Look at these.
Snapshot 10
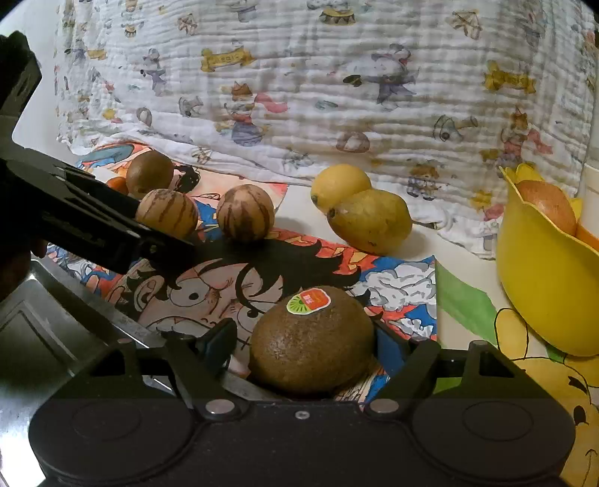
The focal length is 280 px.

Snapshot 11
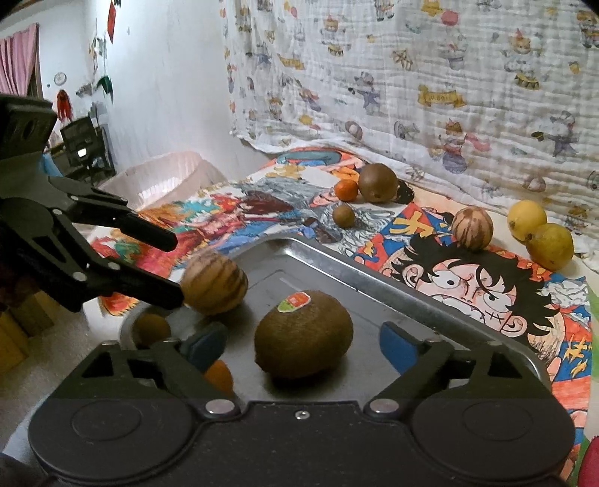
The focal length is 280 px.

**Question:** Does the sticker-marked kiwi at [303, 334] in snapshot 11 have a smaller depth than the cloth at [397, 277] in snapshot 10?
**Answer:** yes

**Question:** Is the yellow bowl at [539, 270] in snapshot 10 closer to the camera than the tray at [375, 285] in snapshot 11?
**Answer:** yes

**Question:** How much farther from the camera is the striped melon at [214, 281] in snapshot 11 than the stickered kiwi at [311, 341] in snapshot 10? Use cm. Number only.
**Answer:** 7.8

